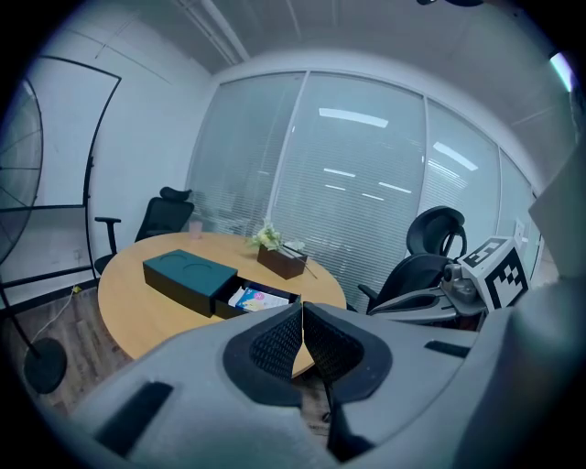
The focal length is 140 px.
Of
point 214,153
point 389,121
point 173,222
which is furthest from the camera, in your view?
point 214,153

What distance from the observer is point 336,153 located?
35.69 inches

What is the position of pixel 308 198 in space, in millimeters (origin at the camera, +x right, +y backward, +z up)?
(85, -985, 265)

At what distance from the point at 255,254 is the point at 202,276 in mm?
428

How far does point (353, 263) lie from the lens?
0.961 m

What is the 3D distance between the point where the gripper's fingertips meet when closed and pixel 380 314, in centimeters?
12.1

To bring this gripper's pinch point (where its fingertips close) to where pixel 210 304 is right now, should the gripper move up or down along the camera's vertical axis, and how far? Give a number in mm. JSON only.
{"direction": "down", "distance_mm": 101}

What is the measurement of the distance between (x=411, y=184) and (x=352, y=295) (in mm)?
949

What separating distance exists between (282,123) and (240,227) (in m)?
0.956

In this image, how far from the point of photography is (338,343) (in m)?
0.065

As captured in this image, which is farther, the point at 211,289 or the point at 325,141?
the point at 325,141

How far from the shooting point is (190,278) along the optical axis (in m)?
0.284

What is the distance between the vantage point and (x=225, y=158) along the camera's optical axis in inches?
43.66

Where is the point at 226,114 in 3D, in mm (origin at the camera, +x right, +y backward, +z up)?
(-712, -1063, 1226)

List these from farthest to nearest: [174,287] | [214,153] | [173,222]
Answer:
[214,153] → [173,222] → [174,287]

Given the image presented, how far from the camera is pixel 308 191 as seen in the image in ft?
3.217

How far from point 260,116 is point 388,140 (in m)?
1.089

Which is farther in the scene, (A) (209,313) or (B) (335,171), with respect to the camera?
(B) (335,171)

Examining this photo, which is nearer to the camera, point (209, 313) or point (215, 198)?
point (209, 313)

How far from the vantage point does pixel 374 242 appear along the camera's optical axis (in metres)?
0.914

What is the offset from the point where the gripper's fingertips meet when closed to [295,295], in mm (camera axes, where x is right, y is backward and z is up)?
(-11, -276, -124)

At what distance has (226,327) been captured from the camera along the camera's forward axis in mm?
68

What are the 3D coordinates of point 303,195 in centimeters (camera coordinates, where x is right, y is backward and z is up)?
(5.2, -99.0, 28.7)

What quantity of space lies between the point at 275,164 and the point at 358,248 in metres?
0.901

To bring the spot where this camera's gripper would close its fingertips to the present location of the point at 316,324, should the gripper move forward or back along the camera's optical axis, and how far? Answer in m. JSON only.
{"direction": "back", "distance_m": 0.024}

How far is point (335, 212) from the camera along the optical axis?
3.131ft

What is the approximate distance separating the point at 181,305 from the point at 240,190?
3.364 ft
